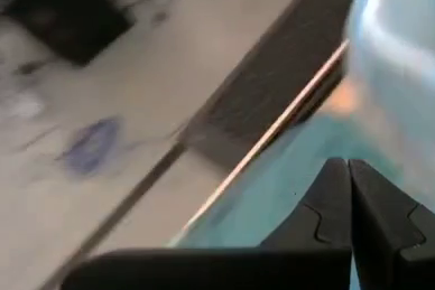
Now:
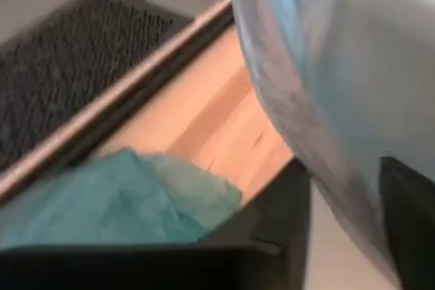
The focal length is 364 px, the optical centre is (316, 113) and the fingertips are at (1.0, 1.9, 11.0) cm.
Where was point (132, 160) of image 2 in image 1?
[331, 123]
